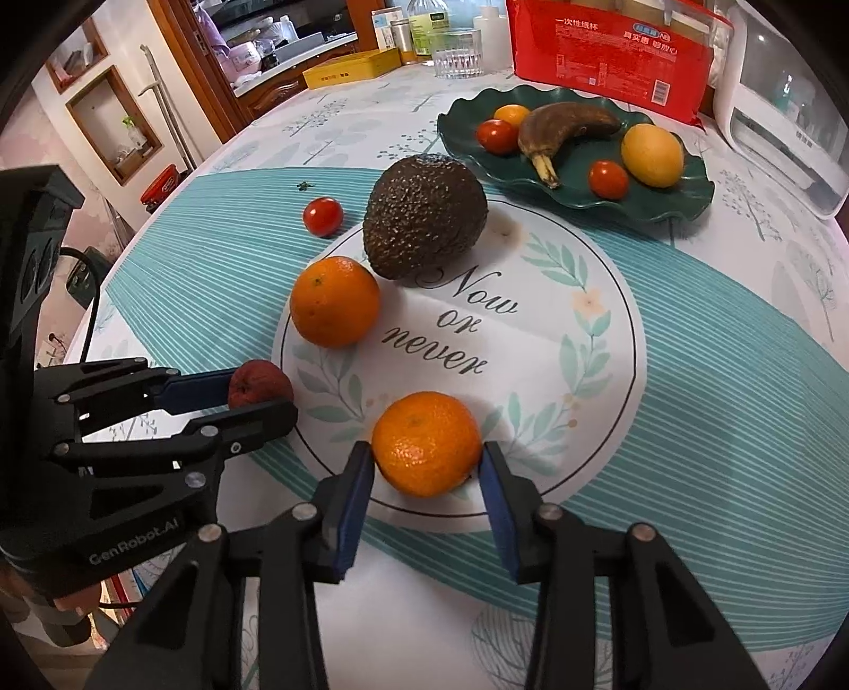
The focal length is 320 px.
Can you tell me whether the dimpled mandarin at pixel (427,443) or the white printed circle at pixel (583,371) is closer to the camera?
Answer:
That's the dimpled mandarin.
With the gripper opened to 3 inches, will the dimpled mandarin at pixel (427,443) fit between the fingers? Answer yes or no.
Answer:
yes
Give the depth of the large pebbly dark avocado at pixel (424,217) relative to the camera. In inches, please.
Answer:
It's roughly 5.4 inches from the lens.
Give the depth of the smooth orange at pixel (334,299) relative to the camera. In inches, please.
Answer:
Estimated at 5.4 inches.
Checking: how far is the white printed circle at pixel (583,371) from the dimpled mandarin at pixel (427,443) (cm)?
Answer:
Around 8.5 centimeters, point to point.
